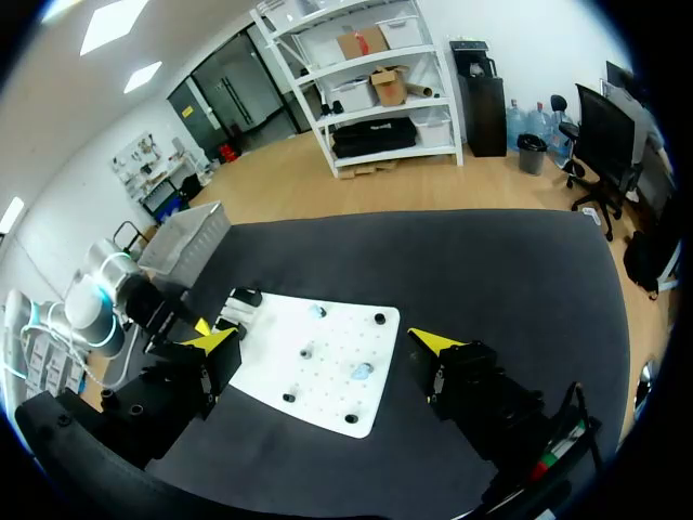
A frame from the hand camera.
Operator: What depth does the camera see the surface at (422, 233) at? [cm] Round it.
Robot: That's 33 centimeters.
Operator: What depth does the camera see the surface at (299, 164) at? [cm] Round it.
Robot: That's 260 centimeters.
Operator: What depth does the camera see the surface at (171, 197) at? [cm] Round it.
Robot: That's 319 centimeters.
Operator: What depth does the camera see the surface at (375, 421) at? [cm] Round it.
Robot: That's 19 centimeters.
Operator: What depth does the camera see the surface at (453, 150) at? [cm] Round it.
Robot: That's 150 centimeters.
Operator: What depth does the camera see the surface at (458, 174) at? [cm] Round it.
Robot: That's 149 centimeters.
